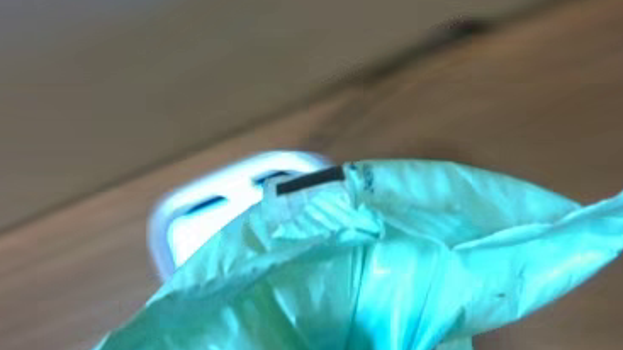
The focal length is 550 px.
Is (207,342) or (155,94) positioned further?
(155,94)

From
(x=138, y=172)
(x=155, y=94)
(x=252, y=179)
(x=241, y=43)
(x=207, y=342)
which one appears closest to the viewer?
(x=207, y=342)

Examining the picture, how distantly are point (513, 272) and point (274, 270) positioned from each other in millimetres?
38

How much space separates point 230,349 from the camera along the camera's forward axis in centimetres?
7.9

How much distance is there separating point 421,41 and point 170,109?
0.464 feet

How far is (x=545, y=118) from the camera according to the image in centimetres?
27.4

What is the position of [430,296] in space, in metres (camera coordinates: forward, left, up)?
(0.083, -0.018, -0.018)

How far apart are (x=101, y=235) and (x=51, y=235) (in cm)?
4.7

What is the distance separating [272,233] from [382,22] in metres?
0.193

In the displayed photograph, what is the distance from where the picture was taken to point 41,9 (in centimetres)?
22.3

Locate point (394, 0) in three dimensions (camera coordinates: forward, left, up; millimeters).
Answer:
(250, -39, 80)

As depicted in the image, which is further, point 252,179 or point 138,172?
point 138,172

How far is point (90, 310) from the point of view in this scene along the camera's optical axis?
0.376 meters

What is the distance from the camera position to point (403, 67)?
31.4 centimetres

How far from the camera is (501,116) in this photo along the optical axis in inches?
11.22

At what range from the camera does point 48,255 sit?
405mm

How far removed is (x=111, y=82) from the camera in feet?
0.907

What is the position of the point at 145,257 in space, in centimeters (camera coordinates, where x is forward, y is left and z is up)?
(36.7, 10.6, -5.3)

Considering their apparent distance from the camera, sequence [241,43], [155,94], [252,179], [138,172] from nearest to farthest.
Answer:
[241,43] < [155,94] < [252,179] < [138,172]

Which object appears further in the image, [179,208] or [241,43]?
[179,208]

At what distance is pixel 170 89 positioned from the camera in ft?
0.956

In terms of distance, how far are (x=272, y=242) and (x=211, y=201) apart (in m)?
0.260

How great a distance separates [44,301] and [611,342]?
356 millimetres
